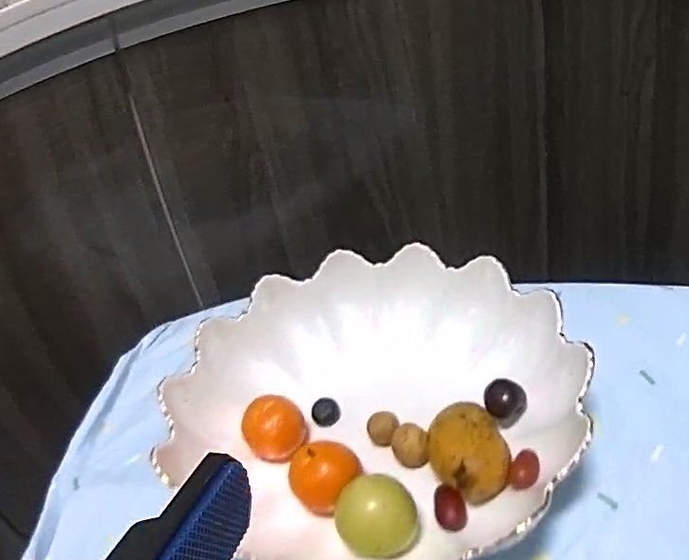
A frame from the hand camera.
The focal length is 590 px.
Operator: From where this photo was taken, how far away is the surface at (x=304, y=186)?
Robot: 60 cm
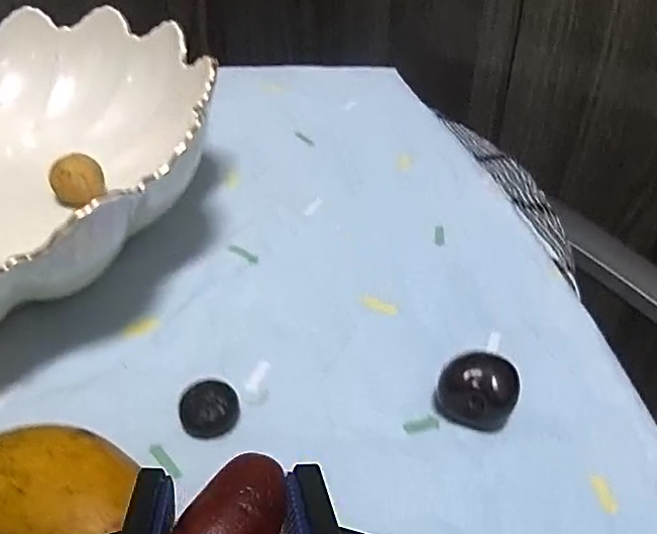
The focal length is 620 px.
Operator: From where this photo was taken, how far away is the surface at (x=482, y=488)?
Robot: 20 cm
